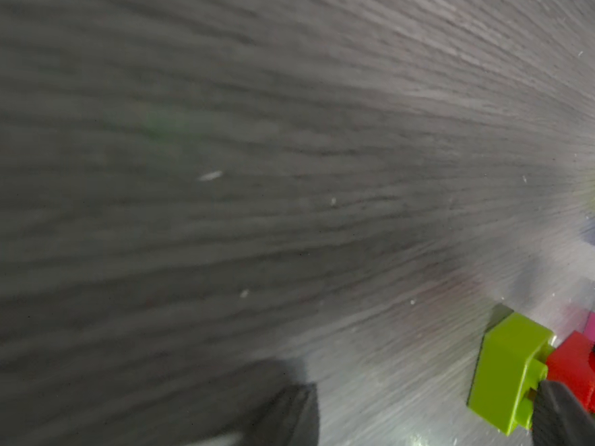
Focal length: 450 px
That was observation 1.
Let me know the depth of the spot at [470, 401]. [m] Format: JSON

{"estimate_m": 0.183}

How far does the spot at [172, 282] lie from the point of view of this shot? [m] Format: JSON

{"estimate_m": 0.074}

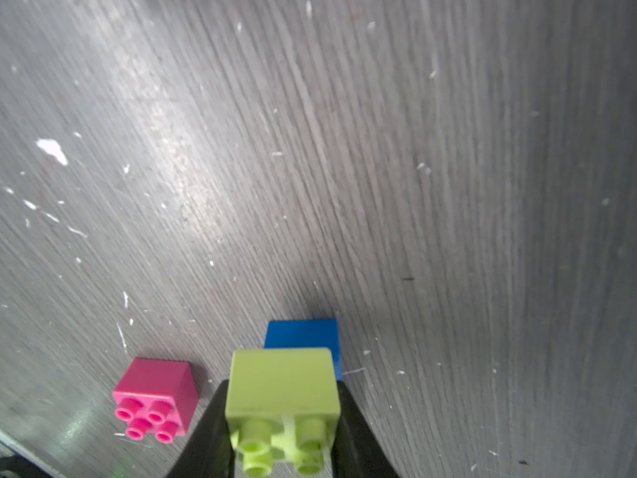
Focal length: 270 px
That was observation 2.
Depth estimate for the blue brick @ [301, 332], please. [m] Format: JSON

{"estimate_m": 0.117}

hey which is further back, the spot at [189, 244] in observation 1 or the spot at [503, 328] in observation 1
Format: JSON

{"estimate": "spot at [503, 328] in observation 1"}

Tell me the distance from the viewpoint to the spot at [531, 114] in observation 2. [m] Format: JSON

{"estimate_m": 0.086}

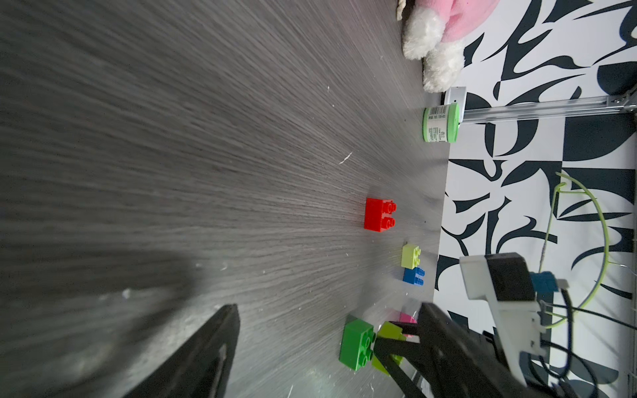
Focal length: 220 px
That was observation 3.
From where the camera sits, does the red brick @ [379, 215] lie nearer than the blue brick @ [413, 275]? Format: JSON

{"estimate": true}

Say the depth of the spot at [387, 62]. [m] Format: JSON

{"estimate_m": 0.256}

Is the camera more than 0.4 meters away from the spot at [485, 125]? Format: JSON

{"estimate": true}

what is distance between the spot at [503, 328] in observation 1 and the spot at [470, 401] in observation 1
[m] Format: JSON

{"estimate_m": 0.031}

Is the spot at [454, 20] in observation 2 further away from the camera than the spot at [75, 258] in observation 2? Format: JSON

{"estimate": false}

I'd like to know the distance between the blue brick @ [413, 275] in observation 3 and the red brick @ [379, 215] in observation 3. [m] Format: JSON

{"estimate_m": 0.211}

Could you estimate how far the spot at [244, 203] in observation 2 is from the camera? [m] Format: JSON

{"estimate_m": 0.097}

